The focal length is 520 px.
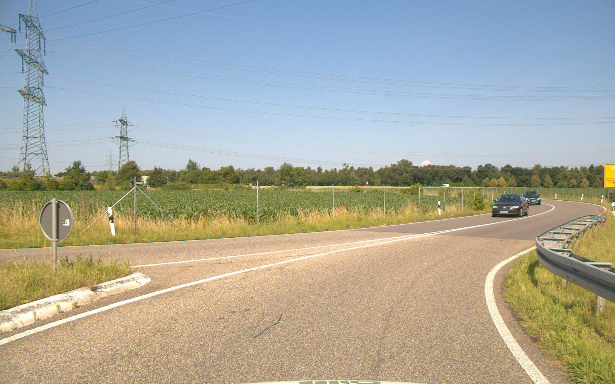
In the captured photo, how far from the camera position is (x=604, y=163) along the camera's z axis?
58.8m

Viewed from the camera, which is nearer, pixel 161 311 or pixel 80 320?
pixel 80 320

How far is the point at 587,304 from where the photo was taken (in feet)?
22.6

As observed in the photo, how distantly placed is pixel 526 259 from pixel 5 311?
379 inches

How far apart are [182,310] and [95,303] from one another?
4.05 feet

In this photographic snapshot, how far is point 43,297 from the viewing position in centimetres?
648

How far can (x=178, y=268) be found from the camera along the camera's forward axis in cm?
1026

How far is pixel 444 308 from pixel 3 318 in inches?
212

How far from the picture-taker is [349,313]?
6603 mm

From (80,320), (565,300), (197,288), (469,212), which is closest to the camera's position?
(80,320)

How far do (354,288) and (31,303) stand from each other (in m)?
4.54

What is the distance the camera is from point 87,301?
6765 mm

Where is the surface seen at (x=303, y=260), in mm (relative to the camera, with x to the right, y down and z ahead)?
(-207, 1533, 11708)

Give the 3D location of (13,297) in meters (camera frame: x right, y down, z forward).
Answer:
(-3.55, 1.23, 6.14)

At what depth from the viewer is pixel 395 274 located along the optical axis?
32.9ft

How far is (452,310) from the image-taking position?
23.2 ft

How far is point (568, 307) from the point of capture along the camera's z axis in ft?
22.2

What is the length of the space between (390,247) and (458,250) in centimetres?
187

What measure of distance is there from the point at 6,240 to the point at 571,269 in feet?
48.2

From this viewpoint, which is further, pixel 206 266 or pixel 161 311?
pixel 206 266

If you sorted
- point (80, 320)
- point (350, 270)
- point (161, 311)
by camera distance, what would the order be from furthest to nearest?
point (350, 270) → point (161, 311) → point (80, 320)

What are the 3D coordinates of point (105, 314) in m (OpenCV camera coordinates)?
(-2.53, 1.45, 6.30)

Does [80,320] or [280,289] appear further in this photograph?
[280,289]
